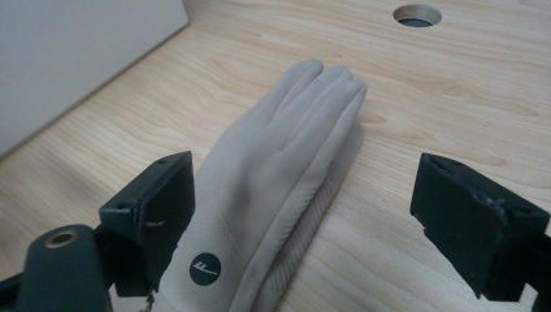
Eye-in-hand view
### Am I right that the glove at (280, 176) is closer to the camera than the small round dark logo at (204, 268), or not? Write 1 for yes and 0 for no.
0

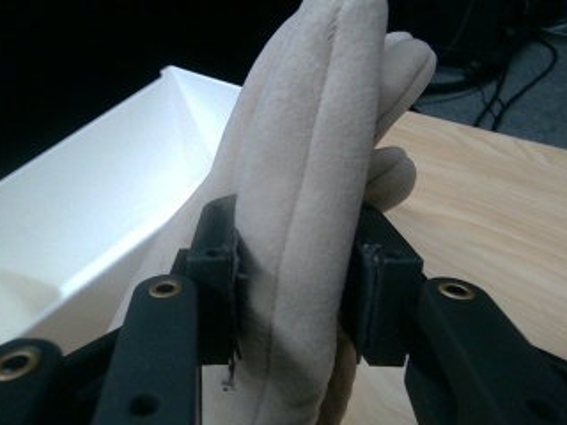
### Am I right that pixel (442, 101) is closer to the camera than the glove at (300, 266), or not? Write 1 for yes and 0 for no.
0

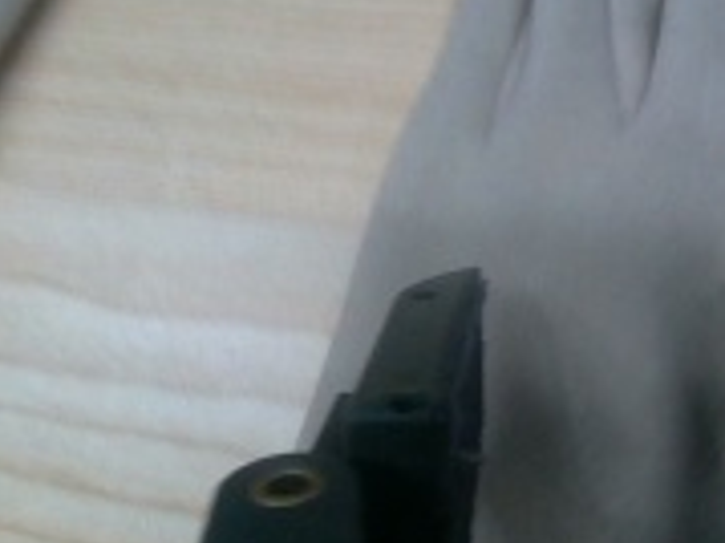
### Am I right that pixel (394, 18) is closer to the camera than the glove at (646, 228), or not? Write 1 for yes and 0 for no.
0

